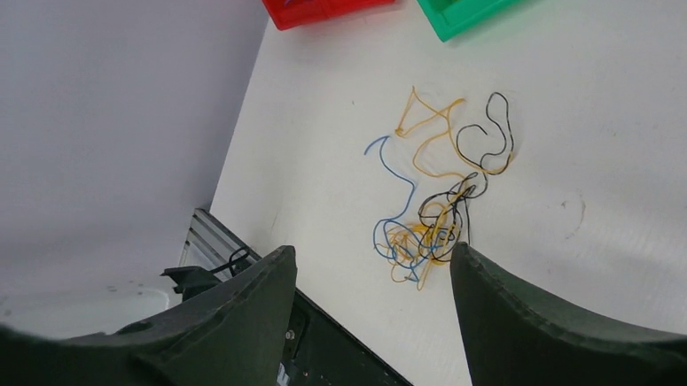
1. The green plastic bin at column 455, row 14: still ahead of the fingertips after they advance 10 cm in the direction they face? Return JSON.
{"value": true}
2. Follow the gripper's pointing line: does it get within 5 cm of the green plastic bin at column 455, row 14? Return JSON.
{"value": false}
